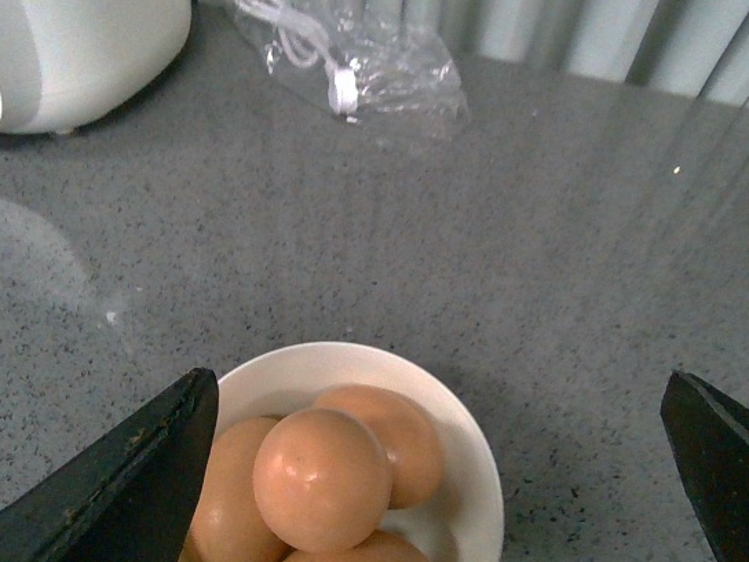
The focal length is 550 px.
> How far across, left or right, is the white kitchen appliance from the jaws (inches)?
7.5 in left, approximately.
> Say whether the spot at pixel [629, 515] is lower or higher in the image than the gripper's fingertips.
The spot at pixel [629, 515] is lower in the image.
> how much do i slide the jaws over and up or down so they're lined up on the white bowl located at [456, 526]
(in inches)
Shift it 0.7 in right and 4.6 in down.
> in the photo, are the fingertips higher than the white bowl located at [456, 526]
Yes.
